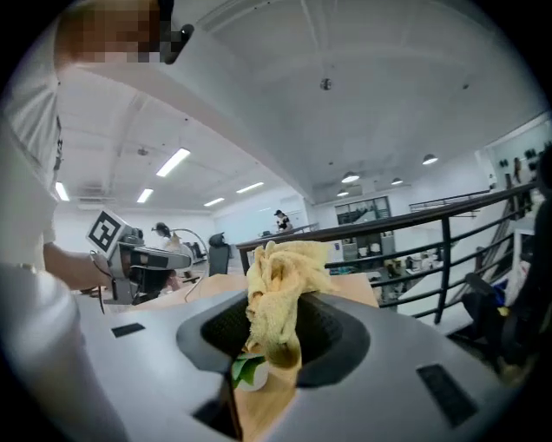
Please tell me the depth of point 161,258 as seen from the camera. No need to be exact.
=> 0.2 meters.
What's the as-the-crow-flies distance from point 161,258 to point 206,142? No need to be exact.
=> 3.5 meters.
How far does point 246,210 lie from the point of view of this shot? No need to be exact.
=> 5.9 meters.
Compute the depth difference, point 358,211 minus point 211,278. No need to be exact.
=> 4.8 meters.
Give me the range from the camera to point 206,142. No need to be exact.
=> 2.7 meters.
Could you estimate how far point 236,161 is from the camera? No need to be exact.
=> 3.7 meters.
For this image, determine the depth of point 256,217. No need to be exact.
=> 5.7 meters.
